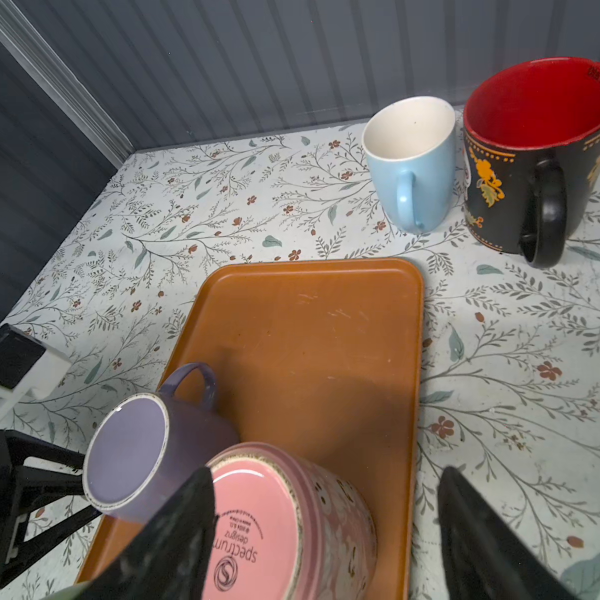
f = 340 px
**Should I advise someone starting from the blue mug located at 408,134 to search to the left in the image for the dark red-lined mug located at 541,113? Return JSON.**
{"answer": "no"}

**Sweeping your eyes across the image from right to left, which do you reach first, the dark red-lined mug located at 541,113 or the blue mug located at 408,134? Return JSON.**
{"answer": "the dark red-lined mug"}

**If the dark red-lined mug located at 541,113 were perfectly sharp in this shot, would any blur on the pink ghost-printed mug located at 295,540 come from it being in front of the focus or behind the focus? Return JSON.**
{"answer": "in front of the focus"}

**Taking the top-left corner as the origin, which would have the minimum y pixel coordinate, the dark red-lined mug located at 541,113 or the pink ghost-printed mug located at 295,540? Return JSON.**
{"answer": "the dark red-lined mug"}

